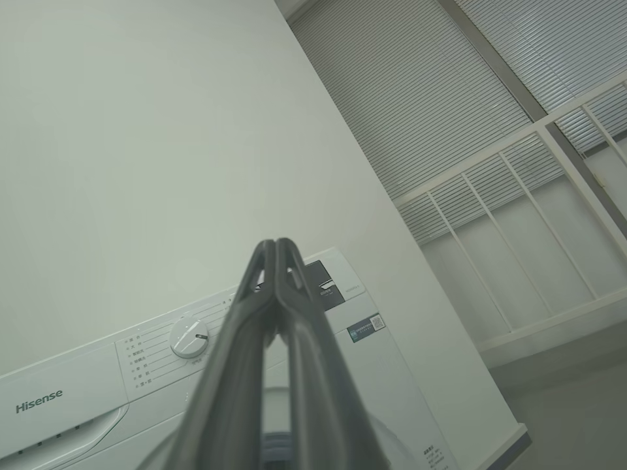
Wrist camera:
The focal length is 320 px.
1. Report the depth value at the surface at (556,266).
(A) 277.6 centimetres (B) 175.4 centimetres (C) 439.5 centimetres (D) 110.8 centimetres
B
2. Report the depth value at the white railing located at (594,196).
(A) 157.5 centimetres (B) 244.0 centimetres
A
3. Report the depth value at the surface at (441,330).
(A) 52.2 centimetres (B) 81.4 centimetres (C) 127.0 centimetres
C
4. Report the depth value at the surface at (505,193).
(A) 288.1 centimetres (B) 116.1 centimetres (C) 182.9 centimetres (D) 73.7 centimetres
C
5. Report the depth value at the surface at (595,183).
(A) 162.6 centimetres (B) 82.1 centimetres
A
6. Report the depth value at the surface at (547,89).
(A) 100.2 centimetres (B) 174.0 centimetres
B
